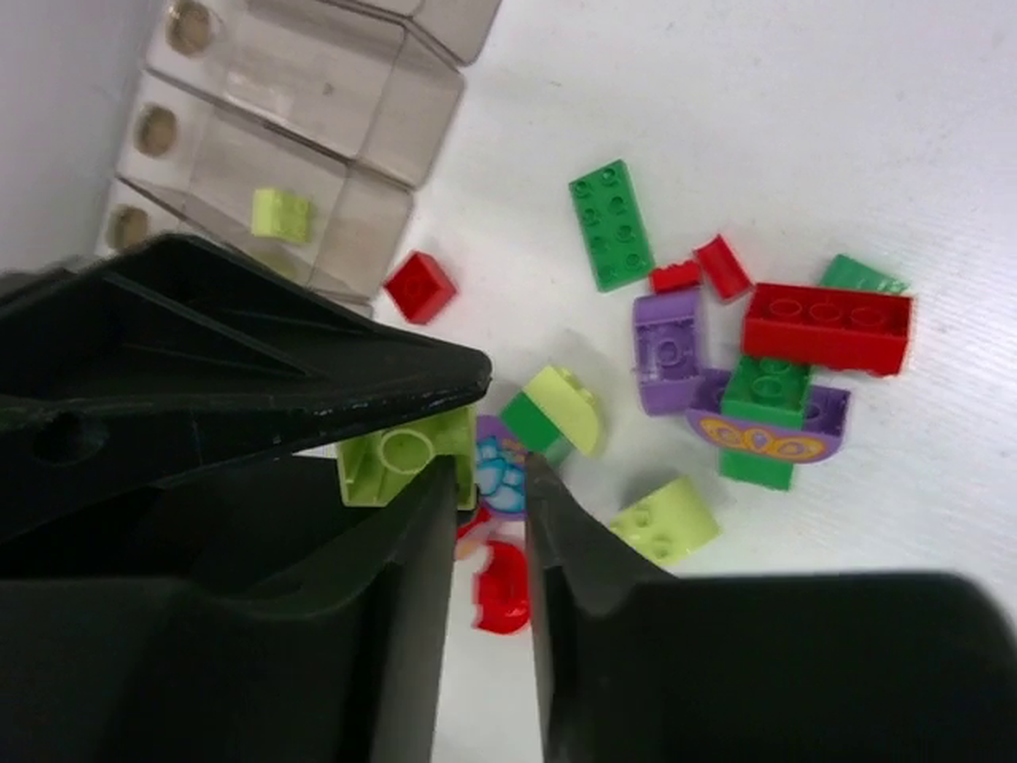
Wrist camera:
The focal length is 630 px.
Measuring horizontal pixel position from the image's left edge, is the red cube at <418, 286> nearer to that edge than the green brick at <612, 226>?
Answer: yes
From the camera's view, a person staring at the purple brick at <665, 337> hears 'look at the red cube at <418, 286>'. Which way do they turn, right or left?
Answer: left
